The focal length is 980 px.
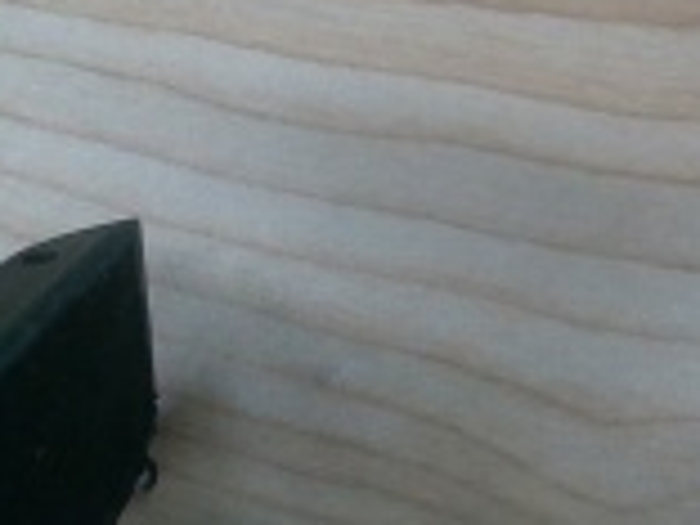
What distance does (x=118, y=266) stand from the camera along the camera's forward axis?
92 mm

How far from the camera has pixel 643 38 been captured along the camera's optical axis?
0.432 ft

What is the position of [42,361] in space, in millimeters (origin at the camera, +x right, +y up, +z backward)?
(-23, -8, -78)

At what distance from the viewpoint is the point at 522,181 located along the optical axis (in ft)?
0.422

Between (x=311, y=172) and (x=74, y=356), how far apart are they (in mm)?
57

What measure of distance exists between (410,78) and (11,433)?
79 millimetres

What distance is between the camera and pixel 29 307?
0.079 m

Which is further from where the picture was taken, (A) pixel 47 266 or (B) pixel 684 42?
(B) pixel 684 42

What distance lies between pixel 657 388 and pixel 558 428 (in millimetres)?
13

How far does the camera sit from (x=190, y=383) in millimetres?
128

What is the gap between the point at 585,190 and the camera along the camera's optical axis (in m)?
0.127

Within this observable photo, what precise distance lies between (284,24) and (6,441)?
8.3cm

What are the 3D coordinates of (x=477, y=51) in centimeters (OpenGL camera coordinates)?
(1.8, 2.9, -13.5)

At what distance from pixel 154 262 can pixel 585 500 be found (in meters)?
0.064

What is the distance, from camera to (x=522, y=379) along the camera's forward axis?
122 mm

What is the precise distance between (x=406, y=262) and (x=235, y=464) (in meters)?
0.033

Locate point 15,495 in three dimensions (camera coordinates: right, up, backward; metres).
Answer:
(-0.024, -0.017, -0.074)

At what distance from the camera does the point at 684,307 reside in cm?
12.1

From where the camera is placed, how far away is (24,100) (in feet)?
0.467
